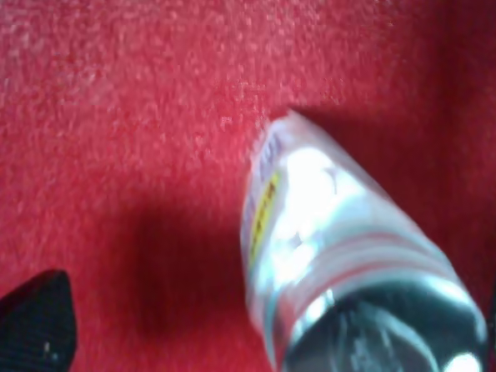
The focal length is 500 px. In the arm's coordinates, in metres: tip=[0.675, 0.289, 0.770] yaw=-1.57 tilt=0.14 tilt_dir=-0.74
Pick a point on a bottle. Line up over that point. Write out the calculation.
Bottle: at (353, 292)
Spot straight below the gripper: (270, 237)
Gap right in the picture ≈ 0.003 m
Gap up in the picture ≈ 0.031 m (measured in the arm's xy plane; from this camera angle, the point appears below the landing spot)
Picture right, in the arm's axes = (cos(yaw), sin(yaw)) = (cos(-1.57), sin(-1.57)) = (0.001, -1.000)
Picture up, in the arm's axes = (-sin(yaw), cos(yaw)) = (1.000, 0.001)
Move = gap right × picture right + gap up × picture up = 0.003 × (0.001, -1.000) + 0.031 × (1.000, 0.001) = (0.031, -0.003) m
Target = tip + move = (0.675, 0.289) + (0.031, -0.003) = (0.706, 0.286) m
Length of the move = √(0.031² + (-0.003)²) = 0.031 m
Already lined up (within 0.02 m)? 0.031 ≥ 0.02, so no
